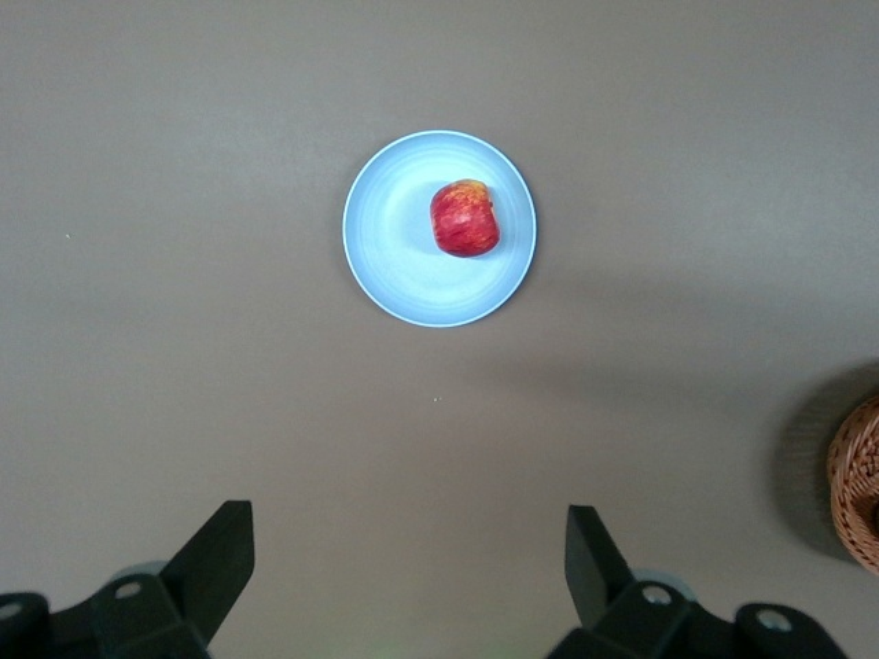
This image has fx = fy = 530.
[request] How far does the hand need to go straight ahead to be even with the blue plate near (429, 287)? Report lengths in m. Tell me briefly.
[reply] Roughly 0.420 m.
[request] teleop check: sideways distance from claw to the apple? Report lengths in m. Reply in plain English.
[reply] 0.026 m to the right to line up with the apple.
[request] Verify: TCP axis passes within 0.04 m of the blue plate.
[reply] No
[request] The apple: how far in front of the fingers, along the direction the hand points? Report lengths in m. Tell me briefly.
[reply] Roughly 0.339 m ahead of the tips.
